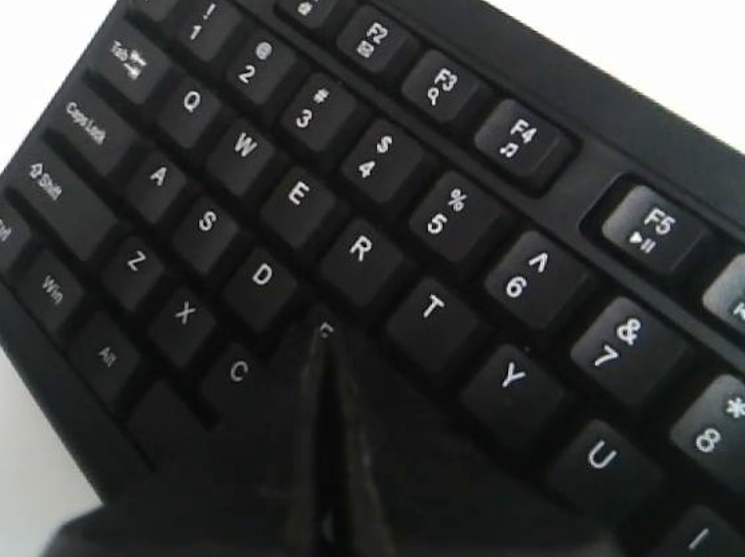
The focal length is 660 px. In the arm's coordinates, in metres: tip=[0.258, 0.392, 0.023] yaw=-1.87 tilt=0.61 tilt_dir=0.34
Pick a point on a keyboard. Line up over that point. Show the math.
Keyboard: pixel (297, 128)
Going straight down, the gripper lands at: (352, 398)
Offset right in the picture ≈ -0.015 m
Offset up in the picture ≈ 0.057 m
Picture right, in the arm's axes = (cos(yaw), sin(yaw)) = (cos(-1.87), sin(-1.87)) = (-0.295, -0.956)
Picture up, in the arm's axes = (-sin(yaw), cos(yaw)) = (0.956, -0.295)
Move = offset right × picture right + offset up × picture up = -0.015 × (-0.295, -0.956) + 0.057 × (0.956, -0.295) = (0.059, -0.002) m
Goal = tip + move = (0.258, 0.392) + (0.059, -0.002) = (0.317, 0.390) m
Distance to move = √(0.059² + (-0.002)²) = 0.059 m
Lined up before moving (within 0.02 m)? 0.059 ≥ 0.02, so no
